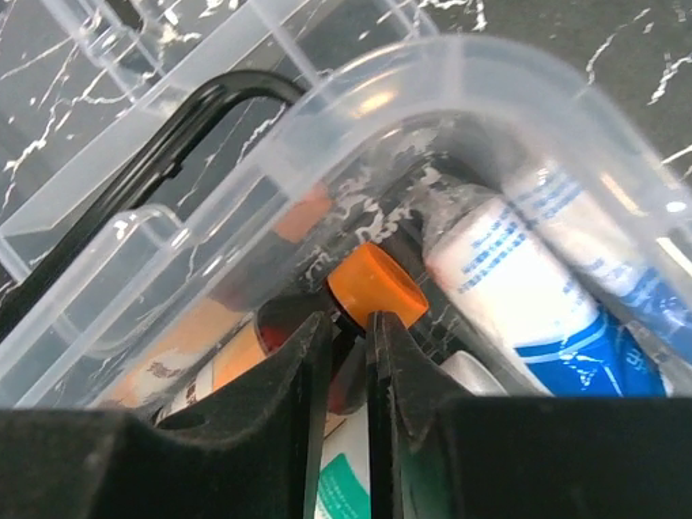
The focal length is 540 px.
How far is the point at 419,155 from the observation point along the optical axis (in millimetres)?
180

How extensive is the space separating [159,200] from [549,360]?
144 millimetres

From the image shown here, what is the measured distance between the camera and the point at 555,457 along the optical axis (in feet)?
0.10

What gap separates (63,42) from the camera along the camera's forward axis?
19.4 centimetres

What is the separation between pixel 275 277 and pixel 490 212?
8.2 cm

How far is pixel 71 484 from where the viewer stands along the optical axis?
0.03 m

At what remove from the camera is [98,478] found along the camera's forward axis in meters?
0.03

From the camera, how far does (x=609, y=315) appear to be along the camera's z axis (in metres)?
0.15

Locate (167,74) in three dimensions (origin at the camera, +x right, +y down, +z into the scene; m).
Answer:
(-0.062, -0.065, 0.189)

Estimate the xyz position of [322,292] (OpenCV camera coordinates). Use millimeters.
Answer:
(-7, 10, 168)

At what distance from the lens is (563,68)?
0.543 feet

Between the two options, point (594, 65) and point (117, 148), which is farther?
point (117, 148)

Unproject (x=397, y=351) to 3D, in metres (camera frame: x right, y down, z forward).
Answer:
(0.010, 0.018, 0.107)

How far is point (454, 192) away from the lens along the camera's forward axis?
0.548 ft

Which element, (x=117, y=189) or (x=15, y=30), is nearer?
(x=117, y=189)

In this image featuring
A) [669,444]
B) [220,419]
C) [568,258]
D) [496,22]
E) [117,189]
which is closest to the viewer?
[669,444]

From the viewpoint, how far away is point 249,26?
0.18 meters

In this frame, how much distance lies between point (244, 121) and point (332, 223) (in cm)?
4.7

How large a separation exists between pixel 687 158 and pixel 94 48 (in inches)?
8.08

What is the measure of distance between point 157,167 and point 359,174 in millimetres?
83

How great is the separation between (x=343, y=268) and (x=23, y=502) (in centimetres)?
12.9

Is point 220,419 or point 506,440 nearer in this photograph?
point 506,440

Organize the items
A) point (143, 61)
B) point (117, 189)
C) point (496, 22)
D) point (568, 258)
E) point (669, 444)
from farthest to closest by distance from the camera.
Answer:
1. point (143, 61)
2. point (496, 22)
3. point (568, 258)
4. point (117, 189)
5. point (669, 444)
